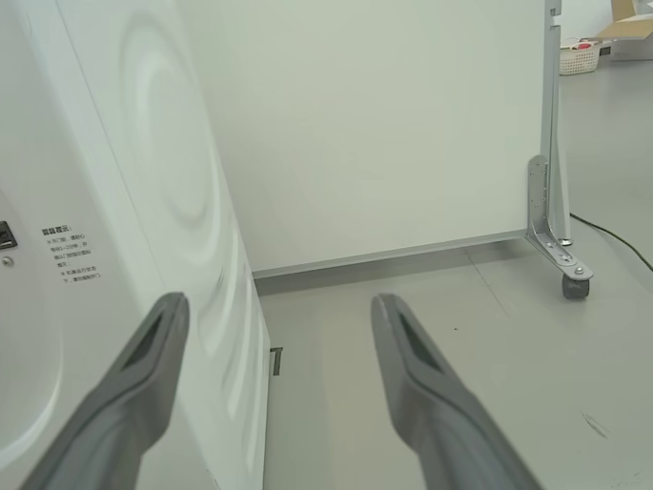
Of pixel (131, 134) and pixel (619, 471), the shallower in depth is pixel (131, 134).
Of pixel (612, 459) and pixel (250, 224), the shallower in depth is pixel (612, 459).
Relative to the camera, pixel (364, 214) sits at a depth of 38.8 in.
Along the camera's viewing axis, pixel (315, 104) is 35.2 in out.
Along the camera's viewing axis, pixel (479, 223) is 40.1 in out.
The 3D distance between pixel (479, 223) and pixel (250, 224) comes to 18.5 in.
